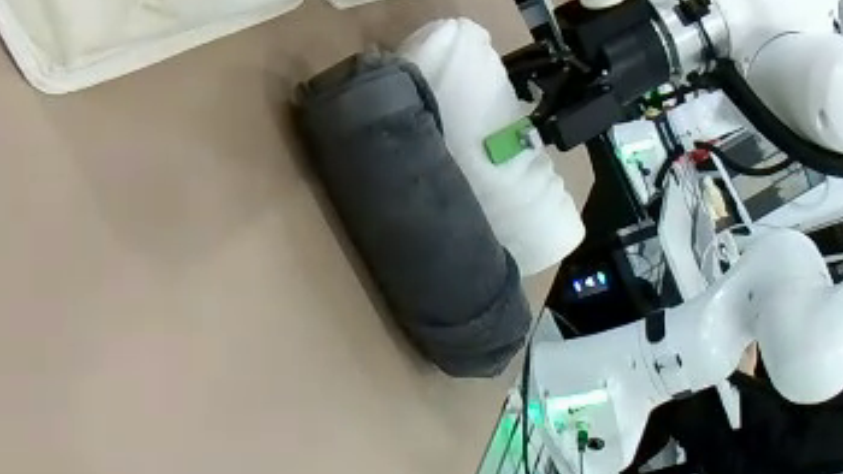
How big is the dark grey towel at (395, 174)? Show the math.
Real size ≈ 21.1 cm
Endpoints: (339, 63), (496, 375)
Size in the image = √((496 - 339)² + (375 - 63)²) = 349 px
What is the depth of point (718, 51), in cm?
65.0
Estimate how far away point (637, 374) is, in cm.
105.5
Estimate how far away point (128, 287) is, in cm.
34.6
